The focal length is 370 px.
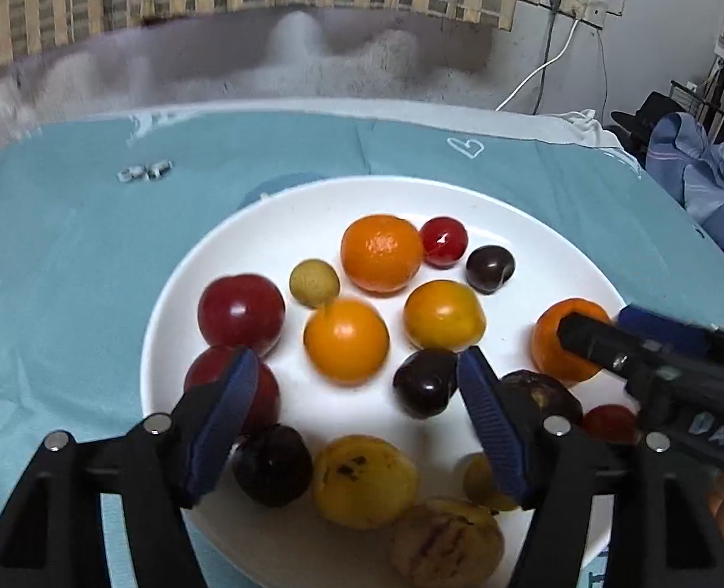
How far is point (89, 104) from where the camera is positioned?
2.275 feet

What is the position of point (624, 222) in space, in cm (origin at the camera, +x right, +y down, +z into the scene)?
(25.4, -6.1, 29.0)

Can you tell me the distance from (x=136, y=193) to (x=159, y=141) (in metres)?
0.102

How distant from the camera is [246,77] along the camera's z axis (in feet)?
2.504

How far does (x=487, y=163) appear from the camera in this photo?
1.138ft

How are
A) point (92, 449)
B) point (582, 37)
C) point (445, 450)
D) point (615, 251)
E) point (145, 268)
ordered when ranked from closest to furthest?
point (92, 449) → point (445, 450) → point (145, 268) → point (615, 251) → point (582, 37)

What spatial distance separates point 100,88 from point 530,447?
3.548ft

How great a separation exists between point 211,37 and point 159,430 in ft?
2.997

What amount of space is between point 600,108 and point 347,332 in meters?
1.257

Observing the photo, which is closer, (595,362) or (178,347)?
(595,362)

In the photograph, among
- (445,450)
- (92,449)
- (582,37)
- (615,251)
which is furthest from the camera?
(582,37)

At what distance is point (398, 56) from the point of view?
78.5 centimetres

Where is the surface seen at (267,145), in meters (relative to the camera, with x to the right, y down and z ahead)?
(-0.089, -0.138, 0.322)

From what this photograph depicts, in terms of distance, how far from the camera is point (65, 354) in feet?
0.522

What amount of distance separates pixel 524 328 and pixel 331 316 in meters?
0.122

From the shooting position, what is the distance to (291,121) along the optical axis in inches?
14.31

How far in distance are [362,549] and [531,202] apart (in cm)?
29.9

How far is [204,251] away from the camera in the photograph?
18.8 centimetres

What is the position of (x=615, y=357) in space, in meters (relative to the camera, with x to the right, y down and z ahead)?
(0.093, 0.026, 0.113)

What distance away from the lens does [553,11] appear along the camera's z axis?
699 millimetres

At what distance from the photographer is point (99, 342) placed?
0.170 metres

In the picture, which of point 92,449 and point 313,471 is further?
point 313,471

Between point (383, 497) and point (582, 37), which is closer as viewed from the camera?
point (383, 497)
